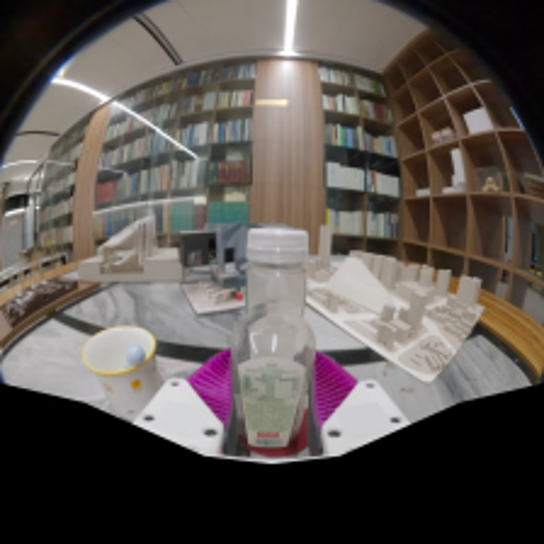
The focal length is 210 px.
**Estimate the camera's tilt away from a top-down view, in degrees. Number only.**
77

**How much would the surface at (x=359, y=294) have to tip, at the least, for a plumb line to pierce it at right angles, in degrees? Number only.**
42

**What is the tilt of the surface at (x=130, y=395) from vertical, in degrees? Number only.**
4

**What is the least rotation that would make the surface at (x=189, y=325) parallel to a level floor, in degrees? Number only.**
0

